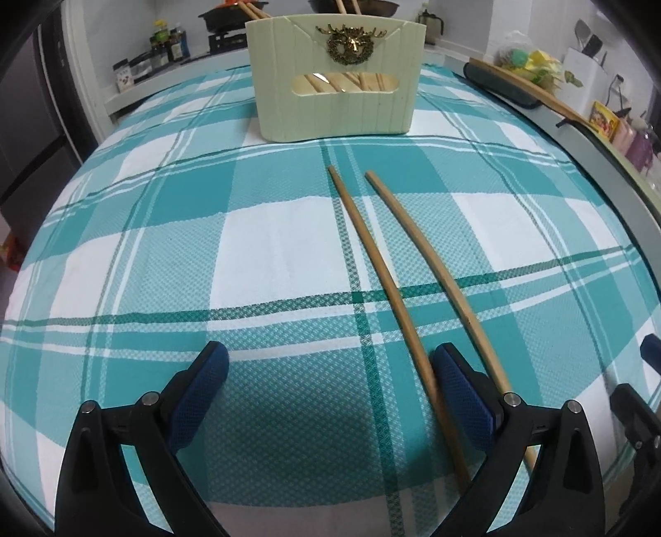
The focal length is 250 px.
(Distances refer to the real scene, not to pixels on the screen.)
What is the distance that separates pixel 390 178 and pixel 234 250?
125 mm

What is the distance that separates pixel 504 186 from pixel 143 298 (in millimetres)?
300

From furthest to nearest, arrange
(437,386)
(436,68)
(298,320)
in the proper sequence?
1. (436,68)
2. (298,320)
3. (437,386)

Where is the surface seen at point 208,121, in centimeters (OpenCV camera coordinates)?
(-15.7, -20.0, 26.5)

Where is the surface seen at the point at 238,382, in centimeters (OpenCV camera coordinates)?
(-4.1, 4.9, 10.3)

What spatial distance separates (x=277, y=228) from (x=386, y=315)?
0.083 meters

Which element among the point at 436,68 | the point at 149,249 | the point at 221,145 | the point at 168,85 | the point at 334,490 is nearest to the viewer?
the point at 334,490

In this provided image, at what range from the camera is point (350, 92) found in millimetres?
182

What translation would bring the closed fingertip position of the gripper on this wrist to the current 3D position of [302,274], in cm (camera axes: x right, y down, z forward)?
(-1.3, -3.4, 0.4)

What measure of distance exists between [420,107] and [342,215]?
255mm

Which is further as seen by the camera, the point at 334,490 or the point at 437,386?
the point at 437,386

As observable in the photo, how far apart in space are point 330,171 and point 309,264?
0.285 ft

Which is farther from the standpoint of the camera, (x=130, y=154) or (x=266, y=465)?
(x=130, y=154)

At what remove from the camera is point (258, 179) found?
0.183m

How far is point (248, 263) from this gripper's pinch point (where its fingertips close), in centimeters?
6.1

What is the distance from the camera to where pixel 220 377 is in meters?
0.099

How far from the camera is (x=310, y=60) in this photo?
15.1 centimetres

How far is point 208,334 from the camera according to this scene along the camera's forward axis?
116mm

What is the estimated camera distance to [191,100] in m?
0.347

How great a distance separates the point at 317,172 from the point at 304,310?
0.114 meters

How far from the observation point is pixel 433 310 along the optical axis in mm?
122

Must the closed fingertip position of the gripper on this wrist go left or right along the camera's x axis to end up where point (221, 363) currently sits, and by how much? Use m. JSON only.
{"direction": "left", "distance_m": 0.047}

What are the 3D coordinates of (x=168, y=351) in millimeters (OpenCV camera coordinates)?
(-83, 41, 109)

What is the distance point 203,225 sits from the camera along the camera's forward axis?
0.157m

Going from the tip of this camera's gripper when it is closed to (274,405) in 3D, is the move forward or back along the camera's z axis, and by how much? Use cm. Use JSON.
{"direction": "back", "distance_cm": 3.2}

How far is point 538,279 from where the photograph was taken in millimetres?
132

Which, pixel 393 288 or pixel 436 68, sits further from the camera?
pixel 436 68
